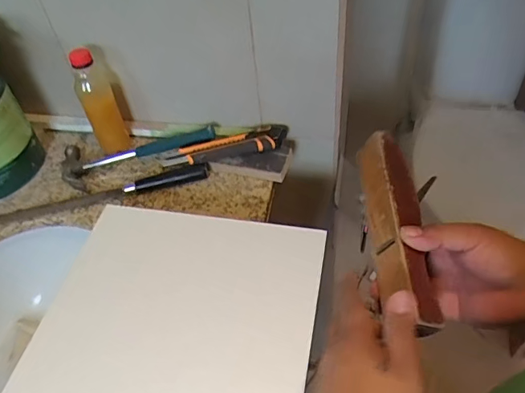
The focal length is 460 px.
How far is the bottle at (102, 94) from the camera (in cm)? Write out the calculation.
Edges: (76, 47), (118, 152)
Real span across the view ≈ 17.8 cm
Span in pixels = √((118 − 76)² + (152 − 47)²) = 113 px
Distance = focal length × real span ÷ span in pixels = 460 × 17.8 ÷ 113 = 72.5 cm
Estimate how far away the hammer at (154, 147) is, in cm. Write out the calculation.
Edges: (64, 158), (215, 136)
Real span across the view ≈ 25.0 cm
Span in pixels = √((215 − 64)² + (158 − 136)²) = 153 px
Distance = focal length × real span ÷ span in pixels = 460 × 25.0 ÷ 153 = 75.2 cm
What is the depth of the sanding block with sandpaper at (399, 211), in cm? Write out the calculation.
Edges: (382, 130), (422, 322)
Real span across the view ≈ 18.3 cm
Span in pixels = √((422 − 382)² + (322 − 130)²) = 196 px
Distance = focal length × real span ÷ span in pixels = 460 × 18.3 ÷ 196 = 42.9 cm
